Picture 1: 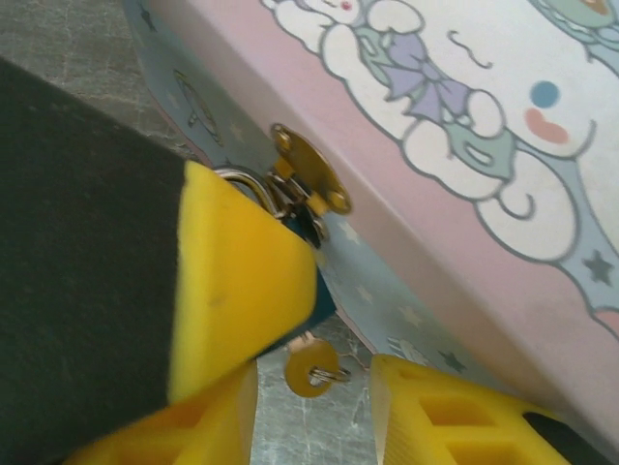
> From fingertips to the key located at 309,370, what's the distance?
0.003 meters
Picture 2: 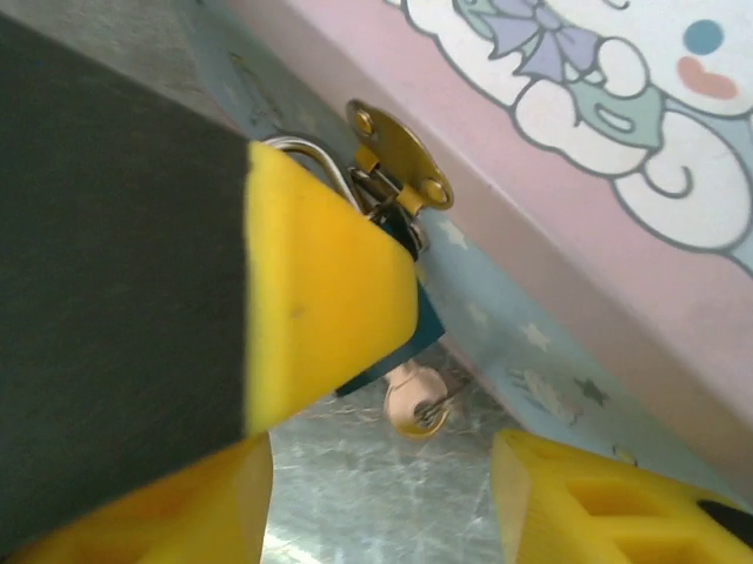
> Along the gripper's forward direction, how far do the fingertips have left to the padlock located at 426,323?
0.006 meters
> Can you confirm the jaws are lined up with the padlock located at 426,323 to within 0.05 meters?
yes
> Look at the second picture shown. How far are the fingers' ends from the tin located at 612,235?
0.060 meters
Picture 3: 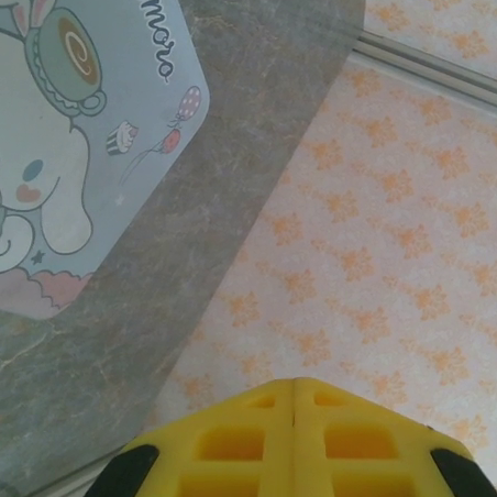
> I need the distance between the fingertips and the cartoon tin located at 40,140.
0.111 meters
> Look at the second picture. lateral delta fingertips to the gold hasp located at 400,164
right: 0.003 meters
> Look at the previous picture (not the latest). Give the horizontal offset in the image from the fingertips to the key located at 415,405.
right: 0.011 meters
